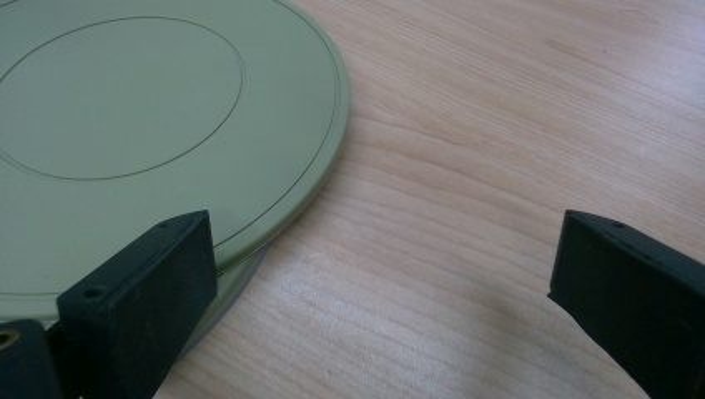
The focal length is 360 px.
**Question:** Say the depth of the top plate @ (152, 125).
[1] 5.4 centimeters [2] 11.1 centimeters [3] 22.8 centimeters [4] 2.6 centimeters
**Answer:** [2]

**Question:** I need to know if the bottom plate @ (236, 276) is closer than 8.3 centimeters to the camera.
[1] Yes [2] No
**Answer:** [2]

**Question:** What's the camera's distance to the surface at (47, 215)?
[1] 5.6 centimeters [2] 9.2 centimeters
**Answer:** [2]

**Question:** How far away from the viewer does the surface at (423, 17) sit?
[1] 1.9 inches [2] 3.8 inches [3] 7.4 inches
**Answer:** [3]

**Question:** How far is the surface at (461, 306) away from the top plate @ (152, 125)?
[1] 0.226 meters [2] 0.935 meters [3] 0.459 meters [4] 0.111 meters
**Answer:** [4]

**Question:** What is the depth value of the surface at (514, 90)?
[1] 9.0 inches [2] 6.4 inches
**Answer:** [2]

